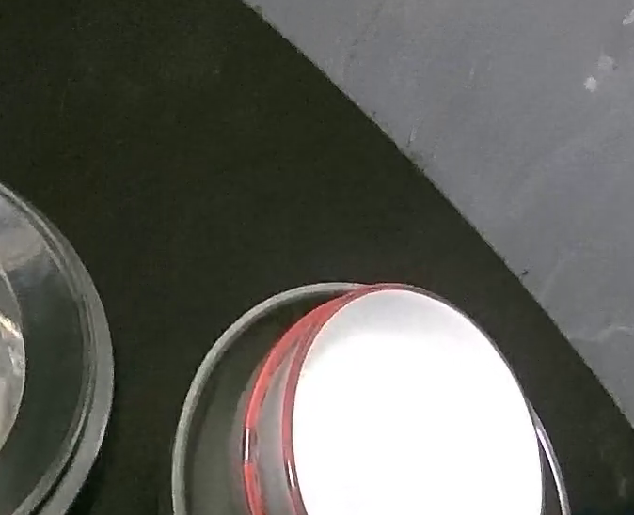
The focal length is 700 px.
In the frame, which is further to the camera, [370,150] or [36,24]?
[370,150]

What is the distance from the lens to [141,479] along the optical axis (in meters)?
0.21

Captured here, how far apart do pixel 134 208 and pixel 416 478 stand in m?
0.17

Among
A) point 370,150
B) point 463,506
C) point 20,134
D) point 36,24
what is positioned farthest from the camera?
point 370,150

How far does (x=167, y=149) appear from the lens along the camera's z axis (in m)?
0.31

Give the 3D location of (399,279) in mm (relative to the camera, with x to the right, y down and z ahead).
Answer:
(39, 10, 329)

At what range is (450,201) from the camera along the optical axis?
1.286 ft

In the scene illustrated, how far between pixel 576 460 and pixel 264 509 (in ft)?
0.74

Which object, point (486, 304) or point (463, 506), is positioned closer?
point (463, 506)

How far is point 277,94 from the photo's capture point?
383 mm

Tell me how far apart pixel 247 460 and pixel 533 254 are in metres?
0.27

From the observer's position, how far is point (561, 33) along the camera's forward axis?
1.070 feet

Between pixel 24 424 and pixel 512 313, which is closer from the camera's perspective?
pixel 24 424

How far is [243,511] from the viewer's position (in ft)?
0.46

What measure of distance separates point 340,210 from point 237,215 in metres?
0.06

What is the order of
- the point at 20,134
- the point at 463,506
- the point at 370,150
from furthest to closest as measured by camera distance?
the point at 370,150 → the point at 20,134 → the point at 463,506

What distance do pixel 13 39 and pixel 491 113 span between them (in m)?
0.25

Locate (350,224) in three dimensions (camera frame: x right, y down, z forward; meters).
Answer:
(0.016, -0.016, 0.338)

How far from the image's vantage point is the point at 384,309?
0.17m

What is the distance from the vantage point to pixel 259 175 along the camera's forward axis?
13.00 inches

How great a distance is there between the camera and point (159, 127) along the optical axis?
32.1 centimetres

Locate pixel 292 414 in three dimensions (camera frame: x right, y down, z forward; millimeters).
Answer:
(-5, 33, 144)

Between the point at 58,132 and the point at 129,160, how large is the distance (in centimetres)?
3.4
